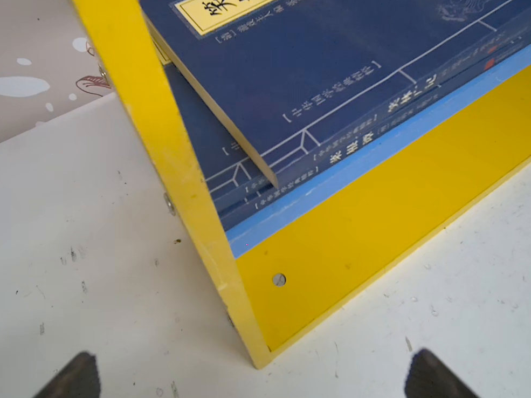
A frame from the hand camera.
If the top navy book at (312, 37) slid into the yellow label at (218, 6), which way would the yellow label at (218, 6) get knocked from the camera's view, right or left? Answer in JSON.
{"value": "left"}
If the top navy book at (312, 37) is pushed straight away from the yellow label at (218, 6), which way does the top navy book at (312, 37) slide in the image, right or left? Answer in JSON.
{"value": "right"}
